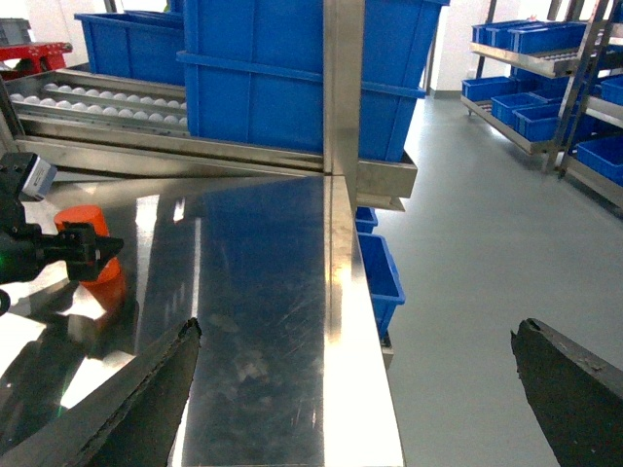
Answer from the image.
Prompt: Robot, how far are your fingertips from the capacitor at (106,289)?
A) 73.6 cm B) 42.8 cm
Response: B

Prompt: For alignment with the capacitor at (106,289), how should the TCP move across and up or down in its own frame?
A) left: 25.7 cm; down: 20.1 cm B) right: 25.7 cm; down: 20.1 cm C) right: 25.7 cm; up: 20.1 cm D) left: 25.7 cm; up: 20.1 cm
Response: A

